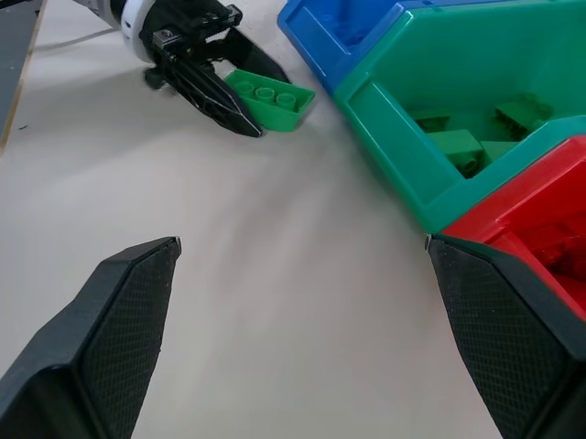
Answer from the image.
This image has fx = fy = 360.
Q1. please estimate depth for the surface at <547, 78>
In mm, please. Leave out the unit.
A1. 276

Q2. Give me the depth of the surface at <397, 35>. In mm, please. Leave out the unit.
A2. 213

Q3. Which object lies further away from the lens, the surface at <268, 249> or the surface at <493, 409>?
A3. surface at <268, 249>

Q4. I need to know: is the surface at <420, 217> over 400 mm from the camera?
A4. No.

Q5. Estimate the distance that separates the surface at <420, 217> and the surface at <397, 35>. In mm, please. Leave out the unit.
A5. 110

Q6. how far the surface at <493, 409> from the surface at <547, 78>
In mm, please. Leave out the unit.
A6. 297

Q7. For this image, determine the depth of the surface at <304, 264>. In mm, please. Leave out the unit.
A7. 195

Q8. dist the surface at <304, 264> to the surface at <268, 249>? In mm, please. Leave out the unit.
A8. 22

